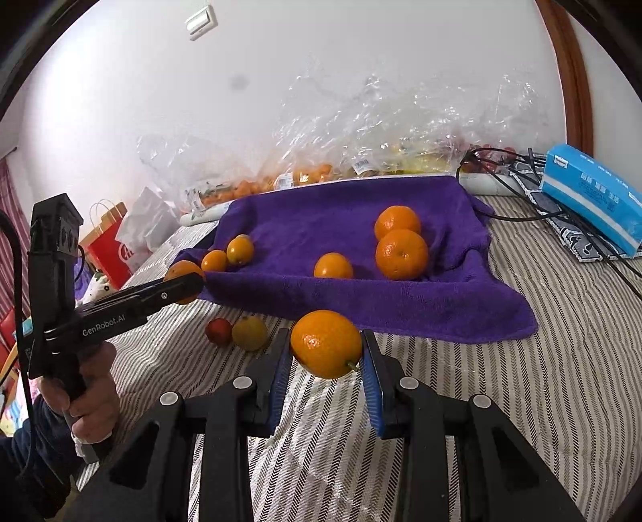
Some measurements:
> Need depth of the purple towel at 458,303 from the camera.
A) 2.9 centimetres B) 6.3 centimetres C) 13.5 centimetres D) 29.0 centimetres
C
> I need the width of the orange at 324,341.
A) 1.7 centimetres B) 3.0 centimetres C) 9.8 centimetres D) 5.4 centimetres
B
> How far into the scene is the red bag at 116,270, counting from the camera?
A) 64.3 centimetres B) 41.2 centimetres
A
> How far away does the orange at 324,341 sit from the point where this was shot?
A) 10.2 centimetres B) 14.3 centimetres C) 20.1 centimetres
A
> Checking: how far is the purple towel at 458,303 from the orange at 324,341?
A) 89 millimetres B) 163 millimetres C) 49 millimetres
A
